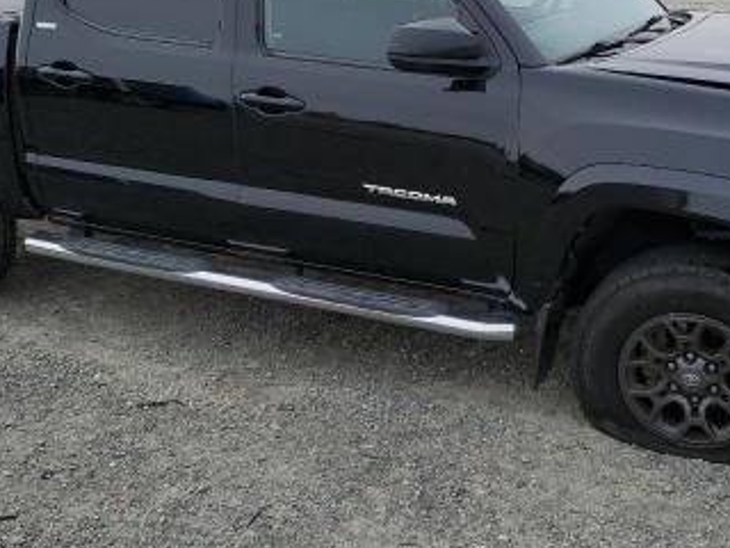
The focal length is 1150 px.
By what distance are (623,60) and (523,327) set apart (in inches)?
39.0

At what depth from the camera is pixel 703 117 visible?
349 cm

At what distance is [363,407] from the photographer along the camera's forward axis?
14.1 feet

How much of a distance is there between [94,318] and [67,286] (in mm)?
437

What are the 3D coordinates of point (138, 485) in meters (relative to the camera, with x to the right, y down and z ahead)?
(-0.73, 0.68, 3.82)

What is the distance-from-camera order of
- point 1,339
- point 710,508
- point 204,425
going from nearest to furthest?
1. point 710,508
2. point 204,425
3. point 1,339

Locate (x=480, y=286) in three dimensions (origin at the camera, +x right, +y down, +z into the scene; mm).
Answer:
(404, 43, 4009)

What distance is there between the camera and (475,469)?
3862 millimetres

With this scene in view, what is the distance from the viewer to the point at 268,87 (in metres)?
4.15

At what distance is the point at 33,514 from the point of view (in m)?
3.67

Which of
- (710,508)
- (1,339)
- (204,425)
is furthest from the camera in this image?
(1,339)

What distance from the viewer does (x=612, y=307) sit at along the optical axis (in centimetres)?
378

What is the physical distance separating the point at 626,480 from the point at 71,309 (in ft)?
8.91

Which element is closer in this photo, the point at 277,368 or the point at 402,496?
the point at 402,496

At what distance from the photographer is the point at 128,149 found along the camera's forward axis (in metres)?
4.55

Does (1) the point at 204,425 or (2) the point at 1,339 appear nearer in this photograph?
(1) the point at 204,425

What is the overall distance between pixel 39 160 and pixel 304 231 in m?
1.26

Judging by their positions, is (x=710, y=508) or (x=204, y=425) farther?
(x=204, y=425)

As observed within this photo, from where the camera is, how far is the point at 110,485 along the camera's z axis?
383cm

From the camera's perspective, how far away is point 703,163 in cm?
349

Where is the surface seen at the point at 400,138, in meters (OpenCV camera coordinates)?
(0.12, -0.47, 3.94)

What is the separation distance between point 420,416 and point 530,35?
1425 mm

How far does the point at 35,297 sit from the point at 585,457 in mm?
2780
